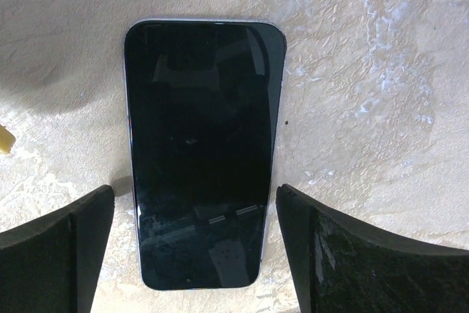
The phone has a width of 7 cm.
